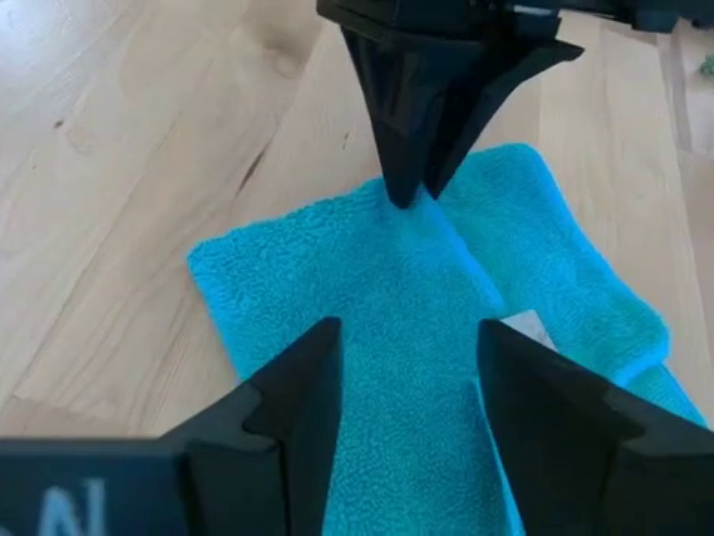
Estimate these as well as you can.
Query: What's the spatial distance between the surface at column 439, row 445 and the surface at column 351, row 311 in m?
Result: Close to 0.062 m.
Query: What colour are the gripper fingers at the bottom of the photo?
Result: Black
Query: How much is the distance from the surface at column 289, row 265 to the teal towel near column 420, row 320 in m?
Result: Around 0.059 m, point to point.
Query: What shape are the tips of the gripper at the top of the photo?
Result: They are long and taper to narrow ends.
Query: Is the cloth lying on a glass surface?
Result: No, it's on a wooden surface.
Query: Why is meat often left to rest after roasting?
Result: So it keeps more of its juices.
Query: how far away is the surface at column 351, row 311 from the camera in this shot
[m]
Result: 0.199 m, roughly.
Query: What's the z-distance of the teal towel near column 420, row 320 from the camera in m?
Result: Looks like 0.202 m.
